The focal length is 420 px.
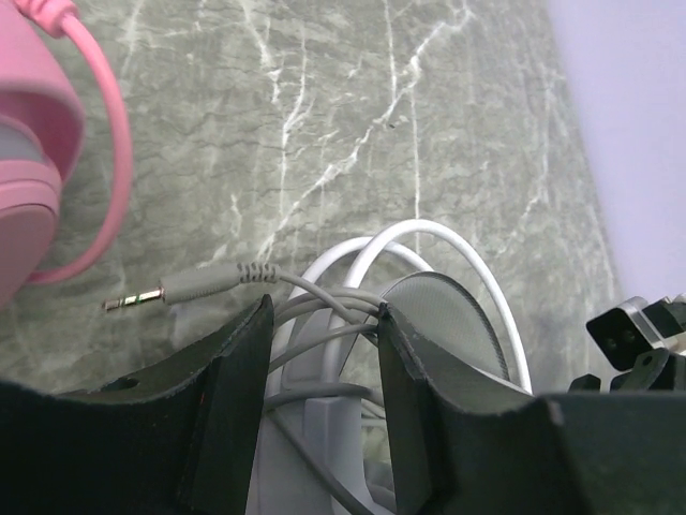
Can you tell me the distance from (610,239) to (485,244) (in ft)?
1.136

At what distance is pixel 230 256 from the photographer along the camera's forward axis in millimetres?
183

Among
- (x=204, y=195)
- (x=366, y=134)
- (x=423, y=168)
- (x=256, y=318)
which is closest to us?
(x=256, y=318)

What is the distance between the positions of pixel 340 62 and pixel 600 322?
0.256 meters

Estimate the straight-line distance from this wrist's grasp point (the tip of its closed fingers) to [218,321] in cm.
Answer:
5.2

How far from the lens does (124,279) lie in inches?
6.01

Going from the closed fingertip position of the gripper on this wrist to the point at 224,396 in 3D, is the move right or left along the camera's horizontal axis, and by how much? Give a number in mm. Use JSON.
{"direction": "left", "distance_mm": 19}

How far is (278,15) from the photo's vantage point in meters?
0.230

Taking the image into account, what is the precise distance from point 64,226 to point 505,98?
40.6 centimetres

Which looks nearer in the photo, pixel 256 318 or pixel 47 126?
pixel 47 126

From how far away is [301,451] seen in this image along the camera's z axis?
0.136m

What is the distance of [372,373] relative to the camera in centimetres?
22.5

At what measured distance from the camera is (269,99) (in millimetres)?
214

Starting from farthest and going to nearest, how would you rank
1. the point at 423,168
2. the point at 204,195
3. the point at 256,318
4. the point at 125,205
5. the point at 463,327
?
the point at 423,168, the point at 463,327, the point at 204,195, the point at 256,318, the point at 125,205

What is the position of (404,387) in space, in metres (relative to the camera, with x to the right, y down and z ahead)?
(0.013, 0.026, 0.087)

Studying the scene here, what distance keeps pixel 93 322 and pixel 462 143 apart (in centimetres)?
29.3

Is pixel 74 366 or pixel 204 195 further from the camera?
pixel 204 195

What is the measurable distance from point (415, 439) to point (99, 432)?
0.162ft

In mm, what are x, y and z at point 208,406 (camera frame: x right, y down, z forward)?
(-25, 28, 80)

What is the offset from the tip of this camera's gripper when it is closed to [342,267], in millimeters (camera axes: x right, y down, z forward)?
(6, -14, 69)

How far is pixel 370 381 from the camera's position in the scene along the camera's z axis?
22.3 cm

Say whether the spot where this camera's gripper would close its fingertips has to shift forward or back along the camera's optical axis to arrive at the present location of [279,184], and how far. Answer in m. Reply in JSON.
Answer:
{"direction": "forward", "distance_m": 0.059}

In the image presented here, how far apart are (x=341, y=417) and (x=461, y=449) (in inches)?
3.73

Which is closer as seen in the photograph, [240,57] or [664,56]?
[240,57]

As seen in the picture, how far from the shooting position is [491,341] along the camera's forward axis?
241 mm

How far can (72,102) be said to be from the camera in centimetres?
8.3

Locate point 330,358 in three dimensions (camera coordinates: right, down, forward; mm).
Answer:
(-4, 34, 146)
